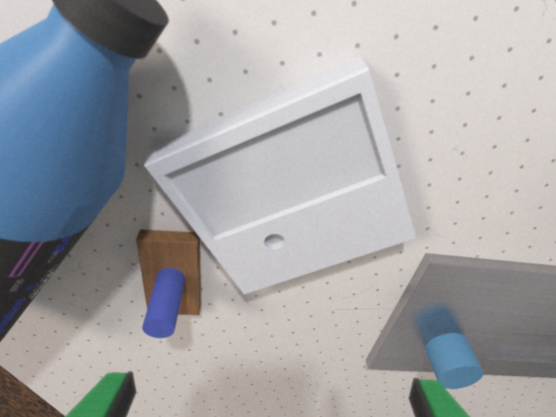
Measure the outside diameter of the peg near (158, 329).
~1.6 cm.
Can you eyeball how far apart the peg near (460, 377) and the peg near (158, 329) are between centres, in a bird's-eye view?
~20.8 cm.
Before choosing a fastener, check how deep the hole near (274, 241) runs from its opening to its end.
~0.5 cm.
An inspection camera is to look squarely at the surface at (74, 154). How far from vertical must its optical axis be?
~41 deg.
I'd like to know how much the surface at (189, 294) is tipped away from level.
~0 deg.
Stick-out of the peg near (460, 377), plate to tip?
~2.5 cm.
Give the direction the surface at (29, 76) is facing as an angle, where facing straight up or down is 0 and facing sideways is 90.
~32 deg.
